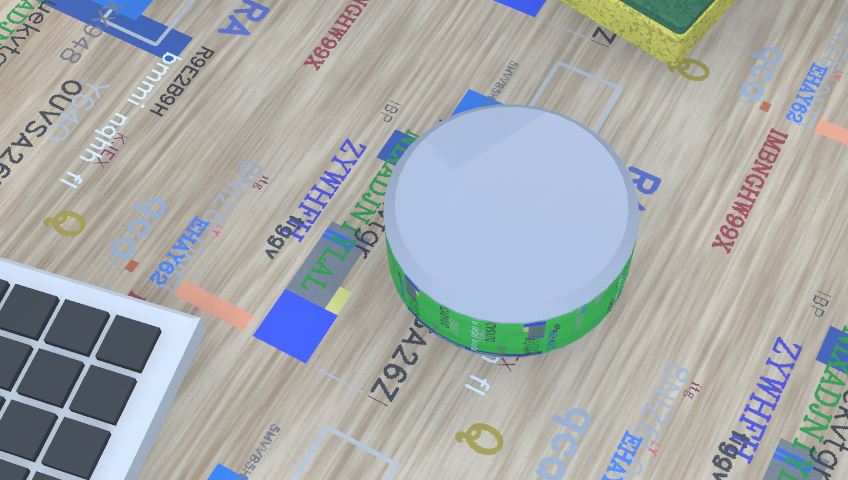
check: width of the can < 0.19 m? Answer yes or no. Yes.
What's the camera depth reading for the can? In meters, please. Approximately 0.39 m.
